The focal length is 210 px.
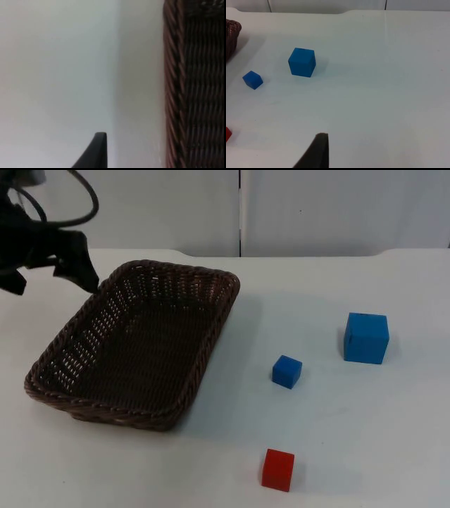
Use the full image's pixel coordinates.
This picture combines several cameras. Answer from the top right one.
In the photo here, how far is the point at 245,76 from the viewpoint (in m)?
0.502

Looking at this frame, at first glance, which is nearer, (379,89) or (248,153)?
(248,153)

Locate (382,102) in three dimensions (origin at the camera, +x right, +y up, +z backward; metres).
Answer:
(0.100, -0.028, -0.477)

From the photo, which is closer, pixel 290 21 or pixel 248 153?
pixel 248 153

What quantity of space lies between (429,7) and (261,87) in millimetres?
592

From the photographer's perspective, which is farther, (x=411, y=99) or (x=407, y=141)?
(x=411, y=99)

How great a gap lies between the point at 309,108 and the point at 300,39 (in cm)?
25.2

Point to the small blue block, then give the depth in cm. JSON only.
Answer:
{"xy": [252, 80], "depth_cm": 49.6}

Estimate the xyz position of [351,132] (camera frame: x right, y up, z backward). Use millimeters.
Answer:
(29, -86, -431)

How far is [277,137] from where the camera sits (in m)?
0.429

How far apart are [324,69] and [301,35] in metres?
0.165

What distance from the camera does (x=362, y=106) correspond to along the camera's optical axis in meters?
0.471

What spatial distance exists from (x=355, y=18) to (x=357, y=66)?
225 mm

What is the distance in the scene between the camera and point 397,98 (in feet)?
1.580

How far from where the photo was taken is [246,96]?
0.499 meters

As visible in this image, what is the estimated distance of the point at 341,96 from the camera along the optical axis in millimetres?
491

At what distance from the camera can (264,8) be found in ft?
2.489

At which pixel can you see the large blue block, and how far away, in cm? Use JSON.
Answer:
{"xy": [302, 62], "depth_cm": 49.6}

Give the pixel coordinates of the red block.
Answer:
(227, 133)

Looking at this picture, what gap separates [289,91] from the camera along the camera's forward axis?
19.88 inches
